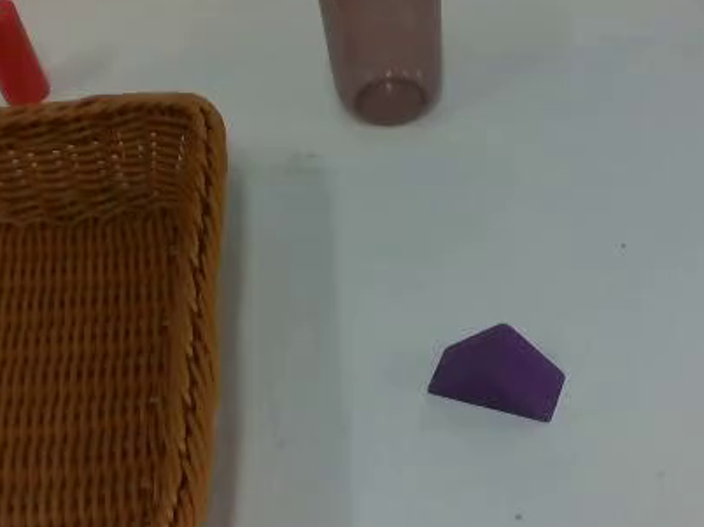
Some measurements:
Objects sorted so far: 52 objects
The item at 496,372: how long, in cm? Just the number.

5.6

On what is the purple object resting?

On the white surface.

gripper aperture needed for the item at 496,372, in cm? Just the number.

3.9

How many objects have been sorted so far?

52 objects.

What depth does the camera see the item at 496,372 at, in cm? Just the number.

46.1

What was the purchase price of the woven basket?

The price of the basket cannot be determined from the photo.

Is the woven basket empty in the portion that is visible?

Yes, it appears empty.

